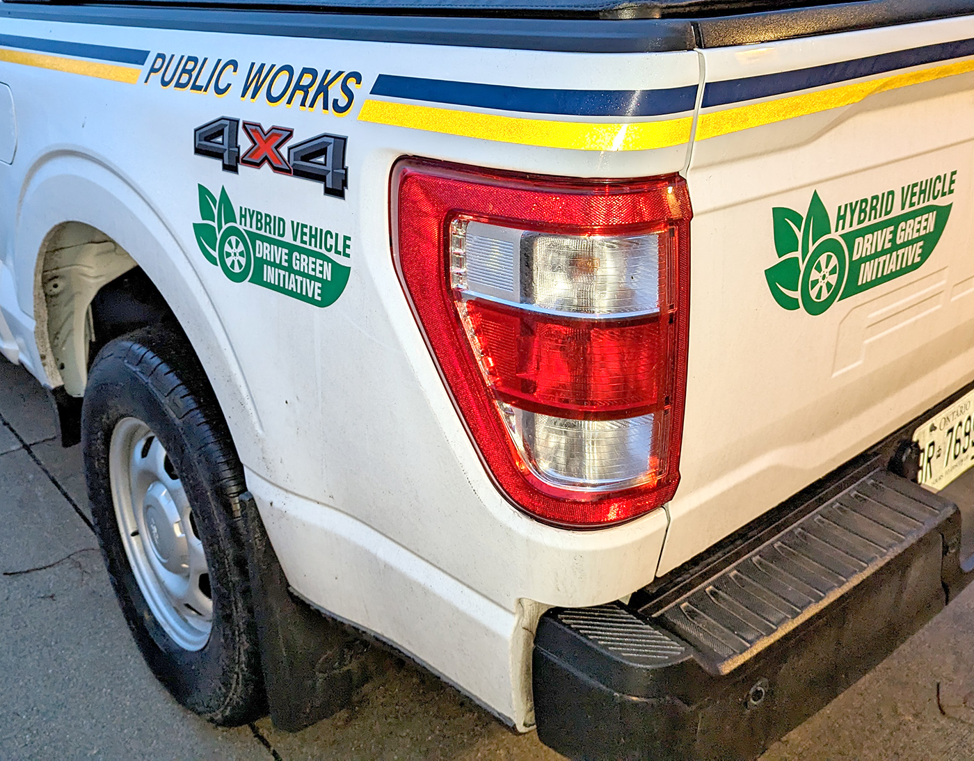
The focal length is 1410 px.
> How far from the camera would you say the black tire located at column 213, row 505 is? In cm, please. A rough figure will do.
~222 cm
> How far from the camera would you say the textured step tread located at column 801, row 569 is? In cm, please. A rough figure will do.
~202 cm
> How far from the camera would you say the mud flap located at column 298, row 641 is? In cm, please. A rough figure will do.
~228 cm
